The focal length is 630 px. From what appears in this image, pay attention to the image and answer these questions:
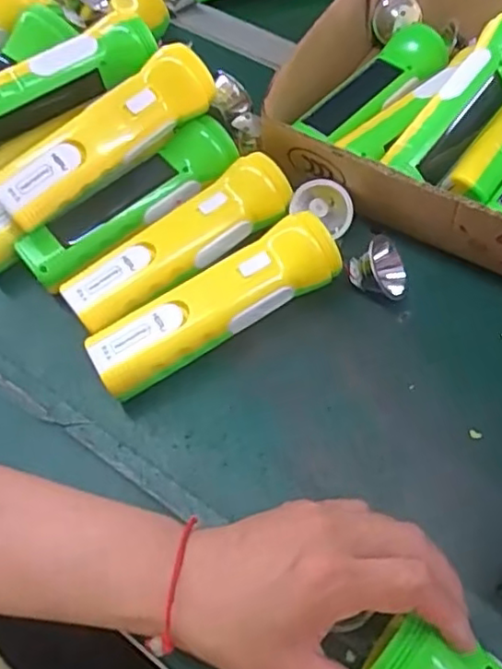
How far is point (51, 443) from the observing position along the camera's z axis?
1.321 feet

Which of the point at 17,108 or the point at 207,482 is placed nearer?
the point at 207,482

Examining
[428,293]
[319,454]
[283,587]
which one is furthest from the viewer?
[428,293]

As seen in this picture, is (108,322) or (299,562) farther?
(108,322)

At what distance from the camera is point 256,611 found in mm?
280

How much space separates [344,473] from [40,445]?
0.596 ft

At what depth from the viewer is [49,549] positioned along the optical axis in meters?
0.291

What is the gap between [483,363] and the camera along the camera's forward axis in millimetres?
396

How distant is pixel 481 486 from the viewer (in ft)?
1.187

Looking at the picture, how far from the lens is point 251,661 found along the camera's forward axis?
0.287 metres

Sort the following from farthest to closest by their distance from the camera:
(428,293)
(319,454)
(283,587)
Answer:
(428,293)
(319,454)
(283,587)

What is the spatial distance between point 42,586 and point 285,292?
0.199m

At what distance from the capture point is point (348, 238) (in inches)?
17.85

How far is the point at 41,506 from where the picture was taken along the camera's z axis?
310 mm

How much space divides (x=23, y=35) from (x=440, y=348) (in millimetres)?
375

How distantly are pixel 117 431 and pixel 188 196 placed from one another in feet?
0.537

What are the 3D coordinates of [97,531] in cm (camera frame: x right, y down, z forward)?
(-6.5, 8.3, 30.1)

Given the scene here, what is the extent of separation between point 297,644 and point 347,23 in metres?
0.449

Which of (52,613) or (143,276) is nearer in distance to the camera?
(52,613)

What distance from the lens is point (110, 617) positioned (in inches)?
11.59

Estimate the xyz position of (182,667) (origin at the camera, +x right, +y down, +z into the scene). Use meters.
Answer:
(-0.030, 0.155, 0.333)

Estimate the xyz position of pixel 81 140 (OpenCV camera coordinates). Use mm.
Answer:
(-111, -132, 416)

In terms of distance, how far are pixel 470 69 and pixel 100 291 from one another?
291mm
